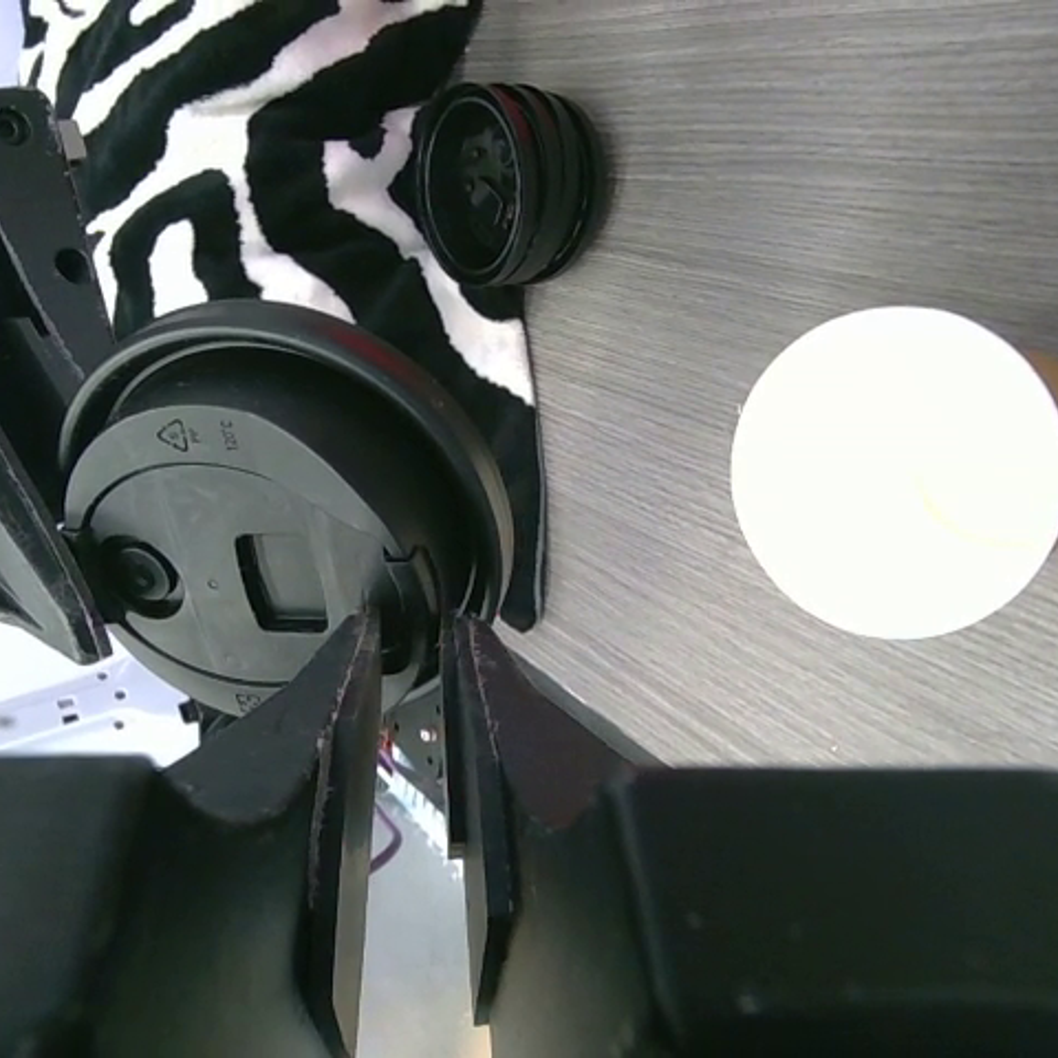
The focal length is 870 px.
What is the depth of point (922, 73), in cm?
29.2
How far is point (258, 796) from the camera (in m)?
0.069
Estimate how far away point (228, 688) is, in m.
0.176
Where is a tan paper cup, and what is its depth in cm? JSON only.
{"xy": [918, 461], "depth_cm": 22.3}
